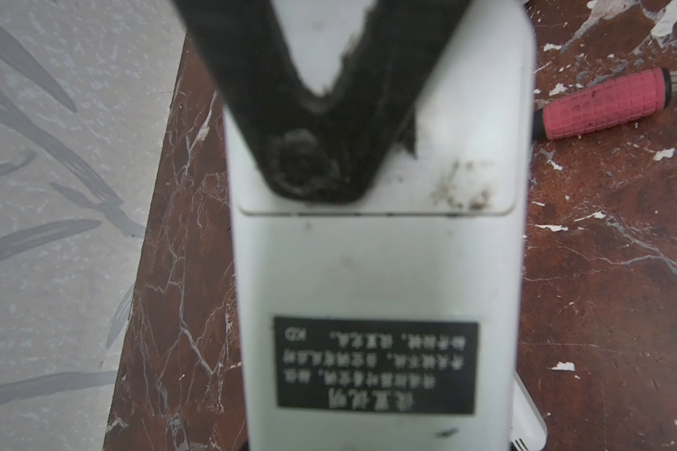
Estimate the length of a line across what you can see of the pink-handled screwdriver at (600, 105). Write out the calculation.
Actual span ≈ 2.2 cm
Edge pixels: (595, 85), (607, 127)
Span in the image = √((607 - 595)² + (127 - 85)²) = 44 px
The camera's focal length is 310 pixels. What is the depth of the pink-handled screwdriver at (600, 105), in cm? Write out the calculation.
Depth = focal length × actual span / span in the image = 310 × 2.2 / 44 = 15.5 cm
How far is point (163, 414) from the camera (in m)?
0.36
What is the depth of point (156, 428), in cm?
36.9
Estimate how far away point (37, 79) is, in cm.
37.1
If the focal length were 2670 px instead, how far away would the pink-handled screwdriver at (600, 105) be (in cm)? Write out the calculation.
Depth = focal length × actual span / span in the image = 2670 × 2.2 / 44 = 133.5 cm
